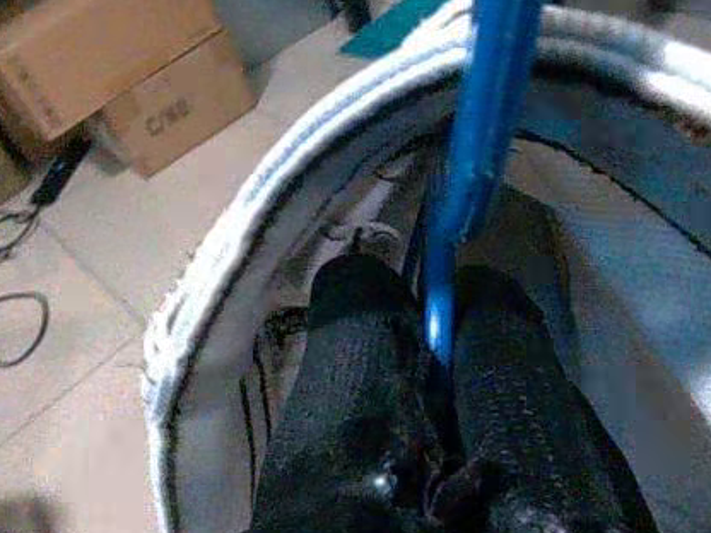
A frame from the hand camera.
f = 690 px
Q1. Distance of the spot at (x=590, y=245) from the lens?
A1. 0.100 meters

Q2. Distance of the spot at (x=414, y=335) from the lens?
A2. 0.074 meters

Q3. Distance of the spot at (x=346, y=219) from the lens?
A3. 0.097 meters

